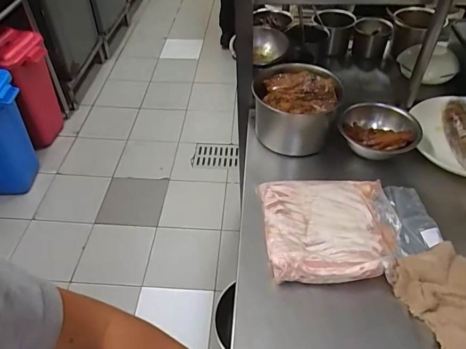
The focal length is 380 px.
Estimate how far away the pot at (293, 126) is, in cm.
89.4
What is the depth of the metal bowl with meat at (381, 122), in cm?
84.4
